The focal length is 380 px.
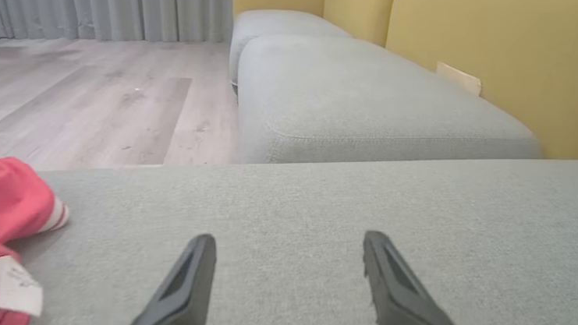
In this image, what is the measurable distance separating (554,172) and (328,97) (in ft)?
1.394

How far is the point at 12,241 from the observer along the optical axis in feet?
0.977

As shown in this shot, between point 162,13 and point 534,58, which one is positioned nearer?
point 534,58

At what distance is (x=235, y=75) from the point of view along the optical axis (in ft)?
6.168

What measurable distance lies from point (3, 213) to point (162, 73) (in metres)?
2.353

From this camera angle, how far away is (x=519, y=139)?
736 mm

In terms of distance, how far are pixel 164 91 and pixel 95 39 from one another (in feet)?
6.327

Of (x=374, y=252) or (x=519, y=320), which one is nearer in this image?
(x=374, y=252)

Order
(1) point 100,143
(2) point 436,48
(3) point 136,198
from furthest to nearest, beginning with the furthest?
(1) point 100,143 → (2) point 436,48 → (3) point 136,198

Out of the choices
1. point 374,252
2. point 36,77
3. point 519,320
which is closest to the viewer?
point 374,252

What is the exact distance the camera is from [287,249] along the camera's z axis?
11.63 inches

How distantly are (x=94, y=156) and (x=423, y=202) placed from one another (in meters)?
1.266

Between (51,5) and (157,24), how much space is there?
0.894m

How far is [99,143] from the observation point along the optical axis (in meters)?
1.445

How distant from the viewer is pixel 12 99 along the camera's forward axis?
187.8 cm

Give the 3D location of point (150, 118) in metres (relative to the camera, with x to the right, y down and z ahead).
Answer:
(-0.610, -0.194, 1.718)

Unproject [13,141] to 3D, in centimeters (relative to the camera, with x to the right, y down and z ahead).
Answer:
(-103.7, -8.1, 142.9)

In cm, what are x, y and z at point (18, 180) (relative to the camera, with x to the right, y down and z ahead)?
(-23.0, 1.5, 31.9)

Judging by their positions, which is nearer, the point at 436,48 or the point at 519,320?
the point at 519,320

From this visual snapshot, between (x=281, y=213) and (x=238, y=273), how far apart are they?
8.7 centimetres

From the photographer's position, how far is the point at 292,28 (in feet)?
6.185

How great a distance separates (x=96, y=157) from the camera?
1329 millimetres

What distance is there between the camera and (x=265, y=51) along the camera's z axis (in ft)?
4.231
